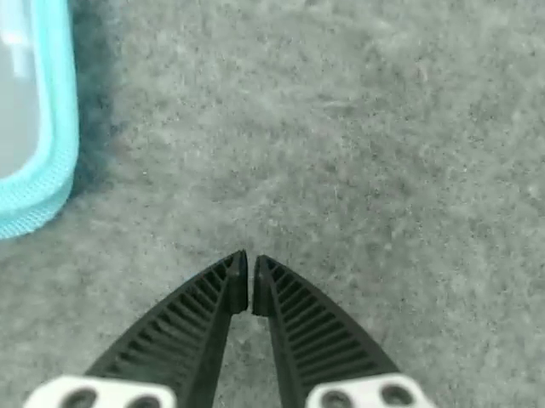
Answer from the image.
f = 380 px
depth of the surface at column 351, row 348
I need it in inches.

3.4 inches, roughly.

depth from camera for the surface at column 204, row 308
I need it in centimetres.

I'd estimate 10.6 centimetres.

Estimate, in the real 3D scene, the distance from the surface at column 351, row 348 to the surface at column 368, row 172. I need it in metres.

roughly 0.085 metres

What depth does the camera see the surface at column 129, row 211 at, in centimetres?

Roughly 13.9 centimetres.

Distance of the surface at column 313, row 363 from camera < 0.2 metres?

yes

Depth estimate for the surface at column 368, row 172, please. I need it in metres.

0.156 metres or so.

